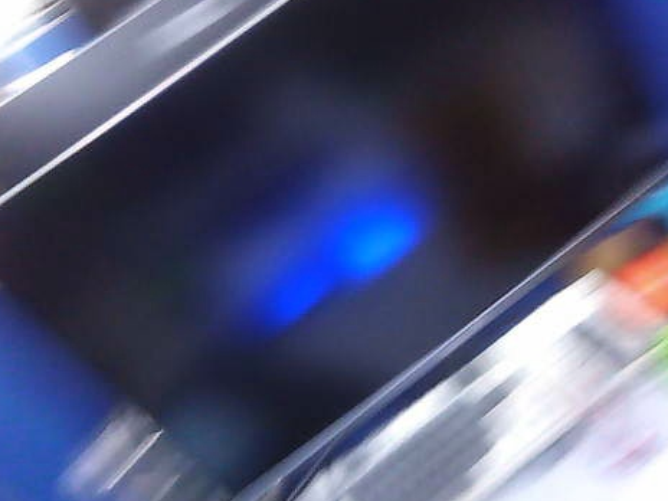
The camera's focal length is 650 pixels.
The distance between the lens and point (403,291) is 60 cm.
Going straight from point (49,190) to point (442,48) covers 31 cm.
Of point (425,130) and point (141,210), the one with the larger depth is point (425,130).
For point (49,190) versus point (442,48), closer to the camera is point (49,190).
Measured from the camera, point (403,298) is 61 cm away.
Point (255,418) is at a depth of 59 cm.
